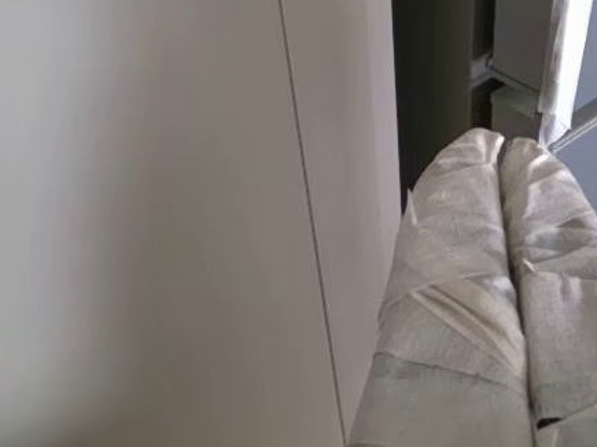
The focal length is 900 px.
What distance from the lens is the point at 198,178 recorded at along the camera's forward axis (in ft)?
1.451

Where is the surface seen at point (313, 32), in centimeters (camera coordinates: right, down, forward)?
(0.6, -9.2, 43.5)

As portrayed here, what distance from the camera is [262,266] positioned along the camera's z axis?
0.510m

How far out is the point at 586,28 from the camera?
43.1 cm

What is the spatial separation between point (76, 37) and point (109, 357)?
0.588 ft

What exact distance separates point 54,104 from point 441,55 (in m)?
0.223

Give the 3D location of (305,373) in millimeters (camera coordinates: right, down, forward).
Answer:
(3, 99, 597)

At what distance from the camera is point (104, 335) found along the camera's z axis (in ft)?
1.517

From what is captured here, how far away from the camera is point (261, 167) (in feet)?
1.523

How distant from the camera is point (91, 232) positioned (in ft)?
1.380

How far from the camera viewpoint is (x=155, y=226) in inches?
17.44

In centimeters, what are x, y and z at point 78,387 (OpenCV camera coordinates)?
(-11.0, 8.3, 47.1)

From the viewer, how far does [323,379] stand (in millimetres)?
617

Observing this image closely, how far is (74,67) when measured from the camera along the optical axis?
368mm

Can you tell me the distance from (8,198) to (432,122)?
0.252 m
